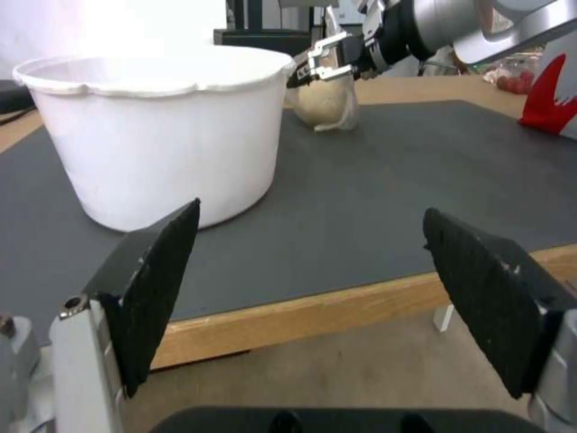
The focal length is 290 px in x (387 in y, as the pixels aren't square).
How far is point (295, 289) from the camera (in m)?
0.204
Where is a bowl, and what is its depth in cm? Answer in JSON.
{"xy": [156, 132], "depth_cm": 20.6}
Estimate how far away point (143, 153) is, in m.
0.212
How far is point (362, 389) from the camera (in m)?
1.126
